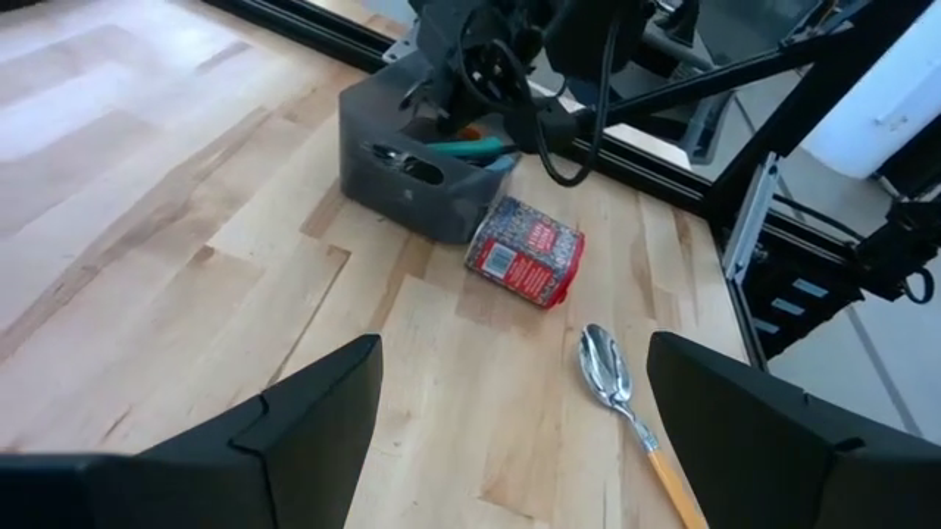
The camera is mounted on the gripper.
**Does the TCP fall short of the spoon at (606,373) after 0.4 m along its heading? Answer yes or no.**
No.

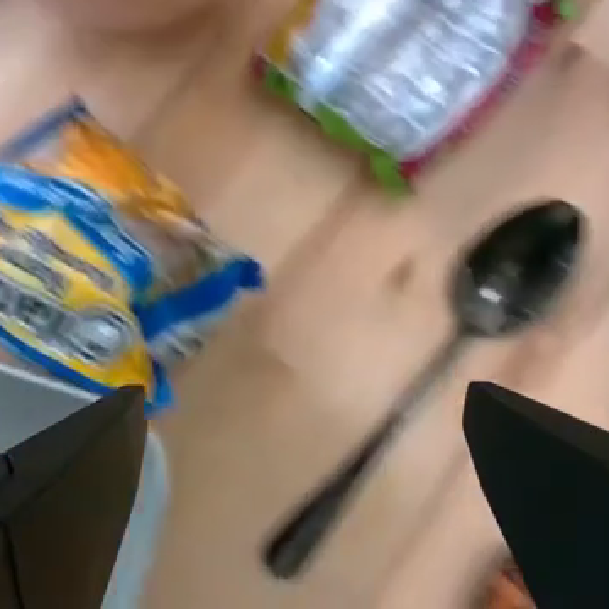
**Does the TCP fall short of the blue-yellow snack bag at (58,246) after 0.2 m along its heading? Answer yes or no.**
No.

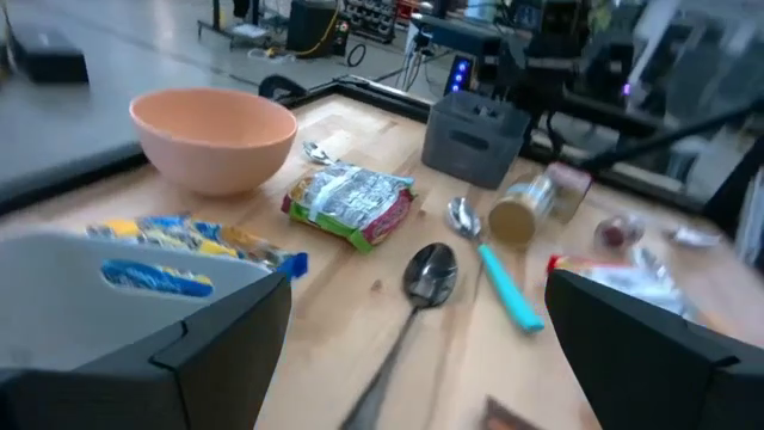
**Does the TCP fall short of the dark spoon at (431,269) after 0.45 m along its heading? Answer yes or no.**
No.

